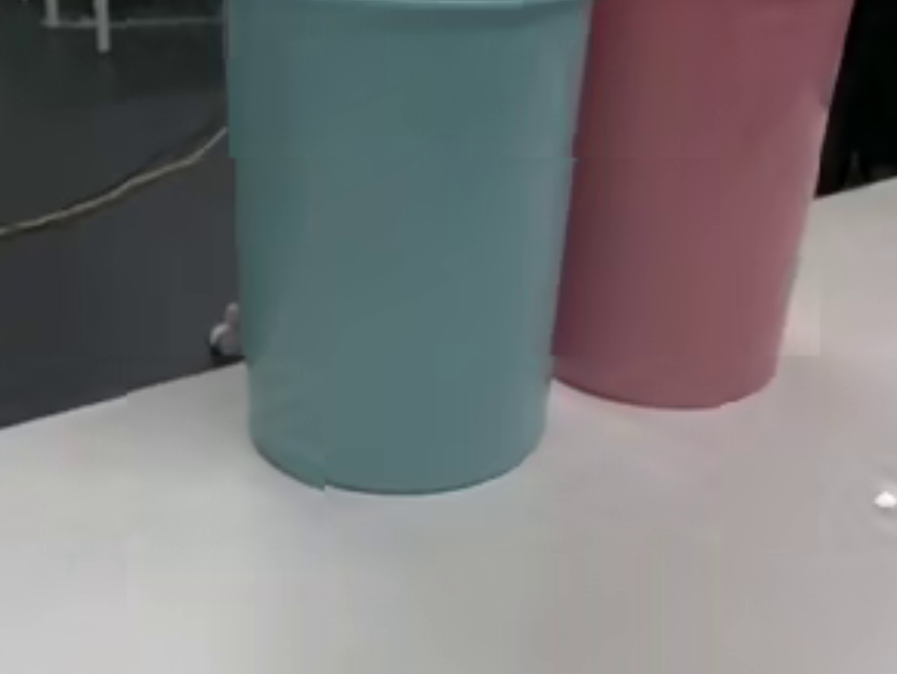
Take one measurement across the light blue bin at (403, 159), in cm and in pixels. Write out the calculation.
Actual size ≈ 14.2 cm
Edges: (239, 216), (564, 216)
Size in the image = 564 − 239 = 325 px
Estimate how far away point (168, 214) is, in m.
3.374
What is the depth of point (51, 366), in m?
2.490
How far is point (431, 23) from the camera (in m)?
0.451
